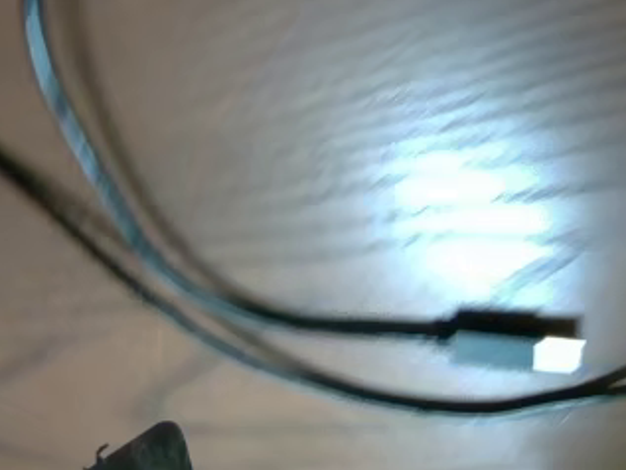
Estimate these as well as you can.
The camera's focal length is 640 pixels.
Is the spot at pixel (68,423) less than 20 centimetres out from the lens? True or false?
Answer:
False
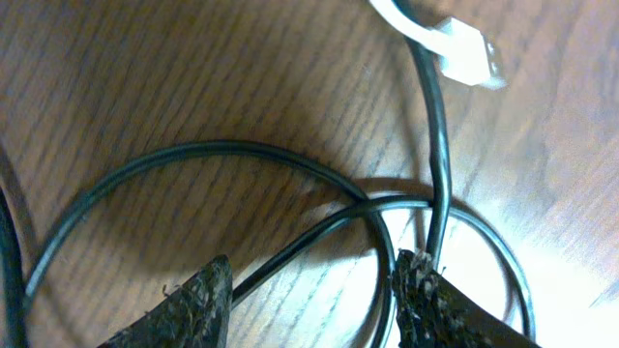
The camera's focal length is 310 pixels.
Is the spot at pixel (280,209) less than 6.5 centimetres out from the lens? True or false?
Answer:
False
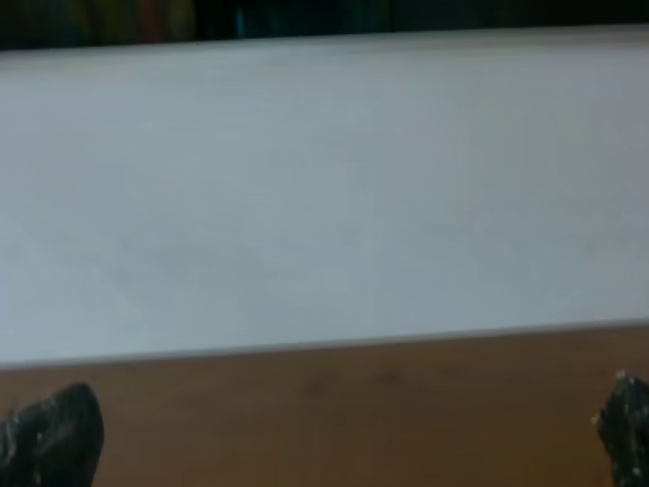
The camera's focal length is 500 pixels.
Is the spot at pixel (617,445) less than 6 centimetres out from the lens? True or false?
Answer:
False
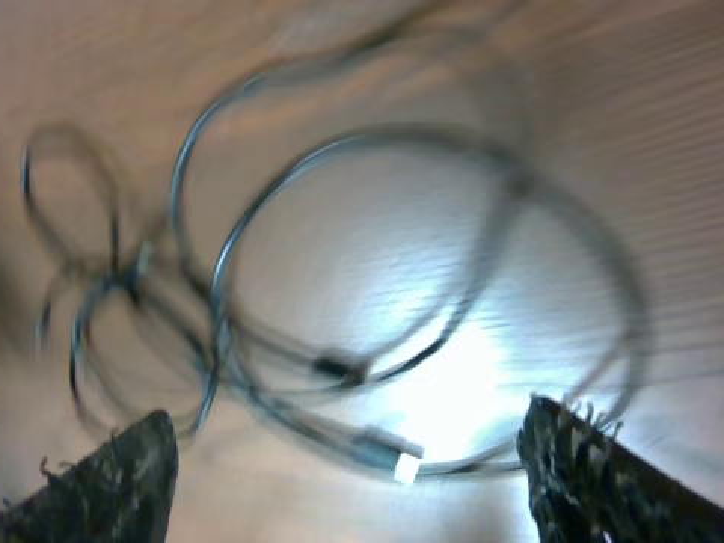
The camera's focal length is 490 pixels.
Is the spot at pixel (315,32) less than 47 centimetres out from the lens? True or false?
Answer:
True
